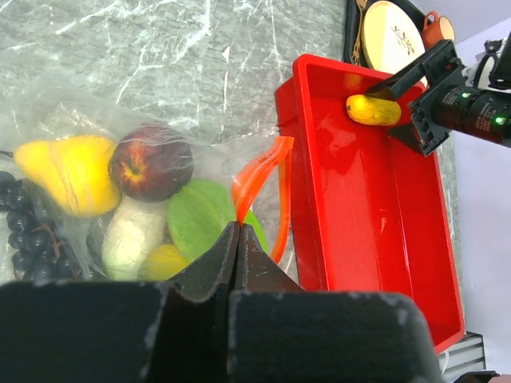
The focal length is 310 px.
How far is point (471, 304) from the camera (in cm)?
70.6
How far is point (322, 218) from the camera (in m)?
0.374
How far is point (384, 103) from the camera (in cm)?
51.7
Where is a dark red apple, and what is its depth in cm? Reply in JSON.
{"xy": [152, 161], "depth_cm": 26.3}
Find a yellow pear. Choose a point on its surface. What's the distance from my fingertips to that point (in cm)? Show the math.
Where the fingertips would meet: at (241, 230), depth ≈ 14.9 cm
Yellow pear: at (69, 167), depth ≈ 25.1 cm
Ahead = object depth − fingertip depth = 25.1 − 14.9 = 10.2 cm
Right of the fingertips ≈ -14.4 cm
Down from the fingertips ≈ -3.8 cm
Distance = √(ahead² + right² + down²) = √(10.2² + (-14.4)² + (-3.8)²) = 18.1 cm
